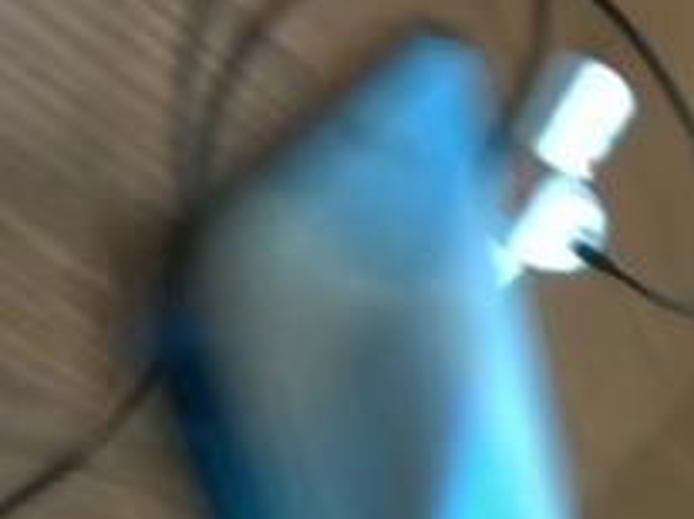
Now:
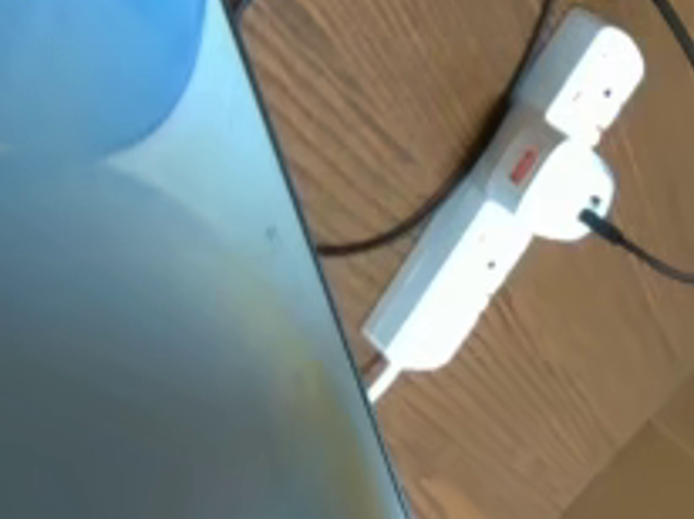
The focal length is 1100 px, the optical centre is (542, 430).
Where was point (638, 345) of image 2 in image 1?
[632, 367]
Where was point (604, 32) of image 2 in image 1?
[591, 68]
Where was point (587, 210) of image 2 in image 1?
[579, 241]
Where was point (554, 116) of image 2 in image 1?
[544, 150]
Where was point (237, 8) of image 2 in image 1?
[239, 64]
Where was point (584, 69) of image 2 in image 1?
[572, 104]
